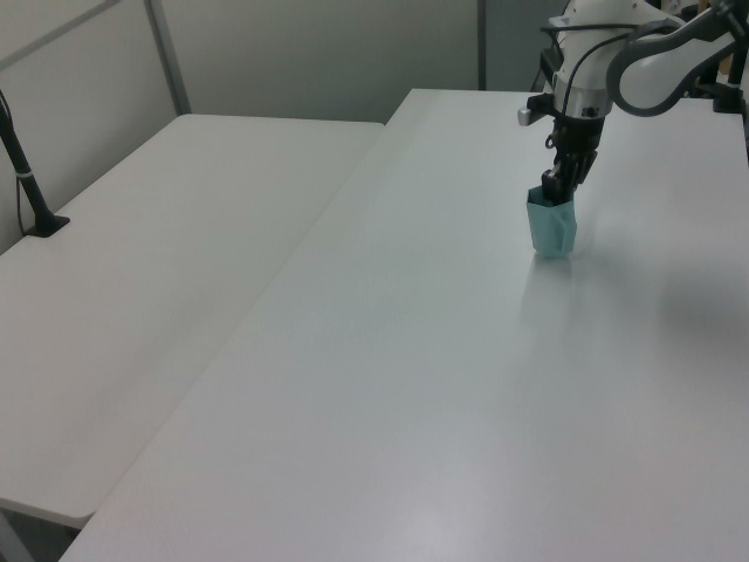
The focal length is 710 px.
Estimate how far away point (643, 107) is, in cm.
94.6
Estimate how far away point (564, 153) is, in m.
1.128
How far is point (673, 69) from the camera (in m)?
0.908
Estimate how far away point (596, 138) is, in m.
1.114
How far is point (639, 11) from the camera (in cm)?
98.4
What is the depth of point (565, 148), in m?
1.122
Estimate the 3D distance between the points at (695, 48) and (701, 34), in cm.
1.7
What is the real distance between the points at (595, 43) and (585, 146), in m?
0.167
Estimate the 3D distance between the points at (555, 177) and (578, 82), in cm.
15.3
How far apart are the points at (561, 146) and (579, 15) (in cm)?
20.4
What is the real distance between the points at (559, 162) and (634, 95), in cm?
21.2
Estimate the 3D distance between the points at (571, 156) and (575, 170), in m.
0.030
